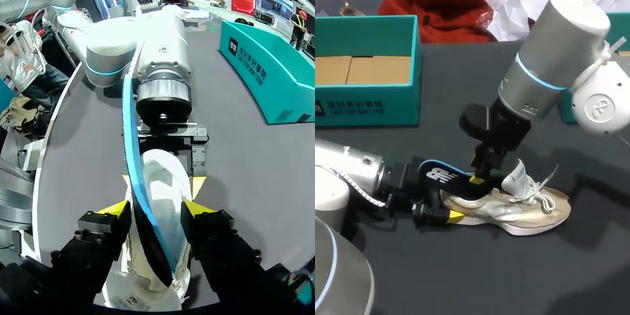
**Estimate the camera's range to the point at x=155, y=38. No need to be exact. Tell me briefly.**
18 cm.

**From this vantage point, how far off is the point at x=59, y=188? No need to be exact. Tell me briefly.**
27 cm.

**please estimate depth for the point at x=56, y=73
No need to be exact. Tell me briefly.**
Roughly 86 cm.

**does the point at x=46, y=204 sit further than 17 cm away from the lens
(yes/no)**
Yes

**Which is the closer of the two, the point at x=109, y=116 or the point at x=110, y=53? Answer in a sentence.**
I'd say the point at x=110, y=53.

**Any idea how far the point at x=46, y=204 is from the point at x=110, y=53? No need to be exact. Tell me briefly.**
38 cm

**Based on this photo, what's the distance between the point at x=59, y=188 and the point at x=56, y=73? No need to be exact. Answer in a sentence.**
The distance is about 125 cm.

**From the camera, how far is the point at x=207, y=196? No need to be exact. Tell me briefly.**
Around 22 cm.

